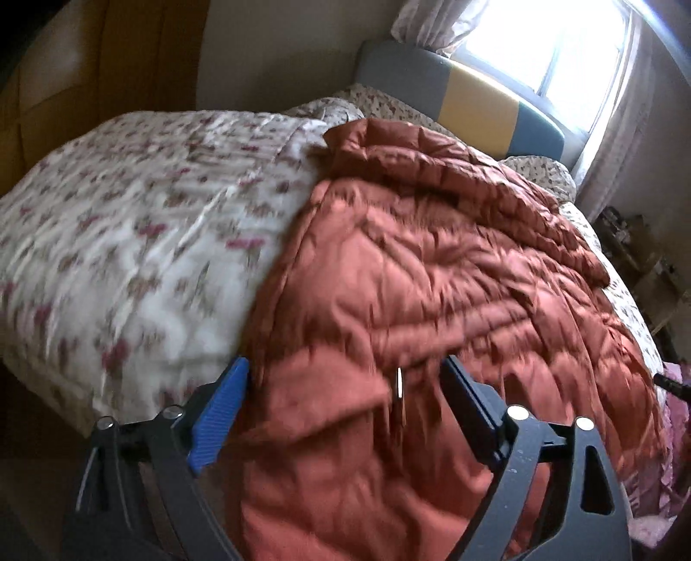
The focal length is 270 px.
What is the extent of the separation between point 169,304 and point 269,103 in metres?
1.54

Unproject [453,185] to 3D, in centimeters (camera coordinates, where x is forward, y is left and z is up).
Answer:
(25.5, -11.7, 11.0)

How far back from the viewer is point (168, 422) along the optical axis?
6.0cm

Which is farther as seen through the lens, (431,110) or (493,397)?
(431,110)

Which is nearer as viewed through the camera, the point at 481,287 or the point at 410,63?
the point at 481,287

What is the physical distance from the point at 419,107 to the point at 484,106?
1.026ft

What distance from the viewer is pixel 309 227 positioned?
182 mm

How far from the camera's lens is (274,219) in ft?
0.71

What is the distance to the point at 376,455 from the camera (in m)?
0.11

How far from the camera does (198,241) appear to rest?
181 millimetres

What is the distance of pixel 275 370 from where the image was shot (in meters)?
0.11

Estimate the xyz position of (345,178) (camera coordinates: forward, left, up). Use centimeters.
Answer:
(25.0, -0.1, 10.9)

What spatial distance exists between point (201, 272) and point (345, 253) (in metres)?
0.10

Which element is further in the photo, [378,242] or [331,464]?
[378,242]

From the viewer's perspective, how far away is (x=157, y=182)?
0.23m

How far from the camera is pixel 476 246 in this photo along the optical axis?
0.20 metres

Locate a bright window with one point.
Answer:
(549,48)

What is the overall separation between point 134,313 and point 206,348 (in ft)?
0.19
